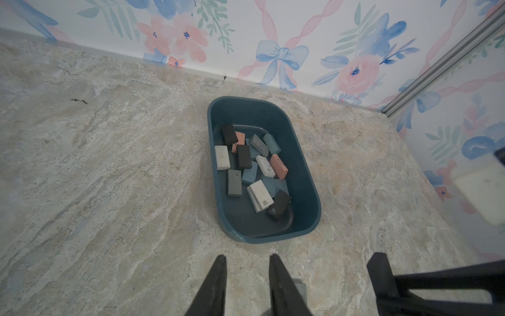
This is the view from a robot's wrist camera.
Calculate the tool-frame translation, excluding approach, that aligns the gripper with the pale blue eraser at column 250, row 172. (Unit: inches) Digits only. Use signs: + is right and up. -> [0.1, -3.1]
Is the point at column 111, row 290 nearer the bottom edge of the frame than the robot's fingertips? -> yes
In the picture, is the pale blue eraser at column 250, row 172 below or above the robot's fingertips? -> above
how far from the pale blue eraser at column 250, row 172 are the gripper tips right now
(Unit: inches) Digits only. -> 9.1
